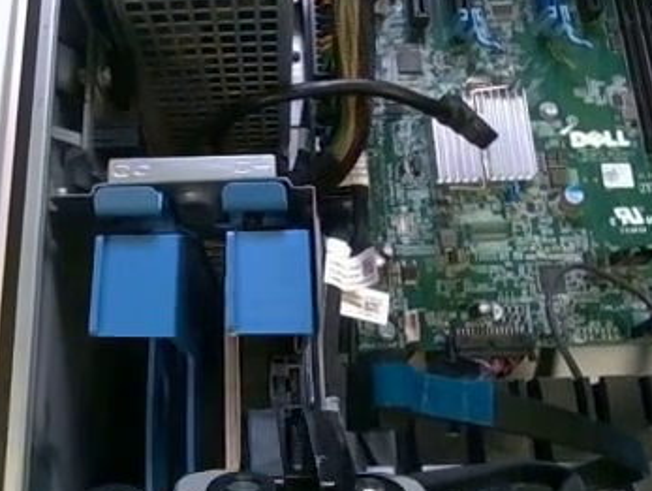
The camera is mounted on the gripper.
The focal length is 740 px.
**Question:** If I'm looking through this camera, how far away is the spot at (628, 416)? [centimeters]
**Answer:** about 23.9 cm

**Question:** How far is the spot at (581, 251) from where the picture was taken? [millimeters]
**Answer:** about 331 mm

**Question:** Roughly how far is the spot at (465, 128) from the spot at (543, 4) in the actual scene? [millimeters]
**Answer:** about 116 mm

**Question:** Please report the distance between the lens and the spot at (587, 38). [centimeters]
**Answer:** about 36.0 cm

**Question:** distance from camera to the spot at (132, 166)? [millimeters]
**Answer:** about 188 mm

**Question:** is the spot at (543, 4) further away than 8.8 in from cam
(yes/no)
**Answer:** yes

